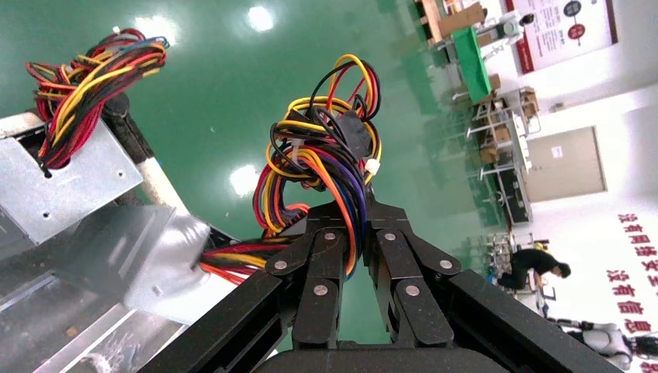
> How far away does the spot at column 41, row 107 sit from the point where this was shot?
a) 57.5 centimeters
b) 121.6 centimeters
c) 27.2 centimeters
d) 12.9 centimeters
c
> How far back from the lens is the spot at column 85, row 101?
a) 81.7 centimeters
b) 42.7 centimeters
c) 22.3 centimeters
c
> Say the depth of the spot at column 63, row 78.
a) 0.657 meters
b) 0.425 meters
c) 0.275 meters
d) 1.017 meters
c
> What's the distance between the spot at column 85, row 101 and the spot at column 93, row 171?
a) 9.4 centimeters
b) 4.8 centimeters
b
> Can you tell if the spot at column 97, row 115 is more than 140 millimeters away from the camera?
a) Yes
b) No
a
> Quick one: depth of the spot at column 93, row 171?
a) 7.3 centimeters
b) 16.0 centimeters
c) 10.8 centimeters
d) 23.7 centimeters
d
